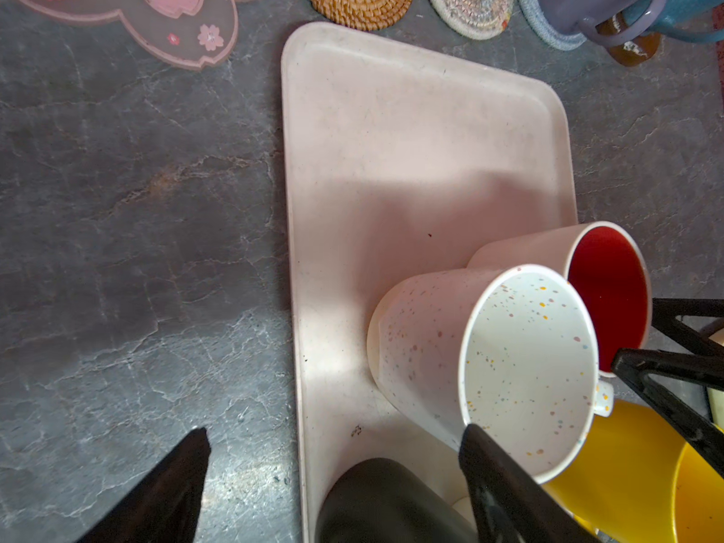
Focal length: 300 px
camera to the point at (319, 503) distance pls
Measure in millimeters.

190mm

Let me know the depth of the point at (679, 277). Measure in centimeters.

40.2cm

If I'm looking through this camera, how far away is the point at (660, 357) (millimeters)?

172mm

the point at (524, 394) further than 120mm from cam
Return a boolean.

true

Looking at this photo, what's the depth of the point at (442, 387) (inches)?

5.2in

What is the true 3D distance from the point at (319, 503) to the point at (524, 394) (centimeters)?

13.8cm

